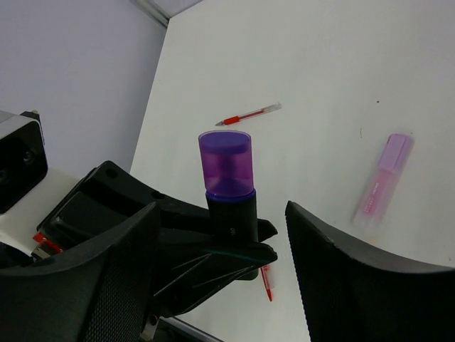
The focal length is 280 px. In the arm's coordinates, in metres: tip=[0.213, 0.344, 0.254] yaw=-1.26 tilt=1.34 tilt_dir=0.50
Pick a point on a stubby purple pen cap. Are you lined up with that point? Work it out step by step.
Stubby purple pen cap: at (226, 157)
Going straight down, the gripper lands at: (222, 210)
Error right in the picture ≈ 0.019 m
Error up in the picture ≈ 0.019 m
Picture right, in the arm's axes = (cos(yaw), sin(yaw)) = (cos(-1.26), sin(-1.26)) = (0.306, -0.952)
Picture up, in the arm's axes = (-sin(yaw), cos(yaw)) = (0.952, 0.306)
Move = error right · picture right + error up · picture up = 0.019 · (0.306, -0.952) + 0.019 · (0.952, 0.306) = (0.024, -0.012) m
Goal = tip + move = (0.213, 0.344) + (0.024, -0.012) = (0.237, 0.332) m
Length of the move = √(0.024² + (-0.012)²) = 0.027 m
Lined up (within 0.02 m)? 0.027 ≥ 0.02, so no
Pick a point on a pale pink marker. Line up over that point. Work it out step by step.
Pale pink marker: at (377, 197)
Going straight down, the gripper lands at: (222, 210)
Error right in the picture ≈ 0.040 m
Error up in the picture ≈ 0.056 m
Picture right, in the arm's axes = (cos(yaw), sin(yaw)) = (cos(-1.26), sin(-1.26)) = (0.306, -0.952)
Picture up, in the arm's axes = (-sin(yaw), cos(yaw)) = (0.952, 0.306)
Move = error right · picture right + error up · picture up = 0.040 · (0.306, -0.952) + 0.056 · (0.952, 0.306) = (0.066, -0.021) m
Goal = tip + move = (0.213, 0.344) + (0.066, -0.021) = (0.279, 0.323) m
Length of the move = √(0.066² + (-0.021)²) = 0.069 m
Already lined up (within 0.02 m)? 0.069 ≥ 0.02, so no
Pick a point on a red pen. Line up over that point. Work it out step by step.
Red pen: at (228, 121)
Going straight down, the gripper lands at: (222, 210)
Error right in the picture ≈ -0.170 m (measured parallel to the ground, though from here the point appears right of the landing spot)
Error up in the picture ≈ 0.245 m
Picture right, in the arm's axes = (cos(yaw), sin(yaw)) = (cos(-1.26), sin(-1.26)) = (0.306, -0.952)
Picture up, in the arm's axes = (-sin(yaw), cos(yaw)) = (0.952, 0.306)
Move = error right · picture right + error up · picture up = -0.170 · (0.306, -0.952) + 0.245 · (0.952, 0.306) = (0.181, 0.237) m
Goal = tip + move = (0.213, 0.344) + (0.181, 0.237) = (0.394, 0.581) m
Length of the move = √(0.181² + 0.237²) = 0.298 m
Already lined up (within 0.02 m)? 0.298 ≥ 0.02, so no
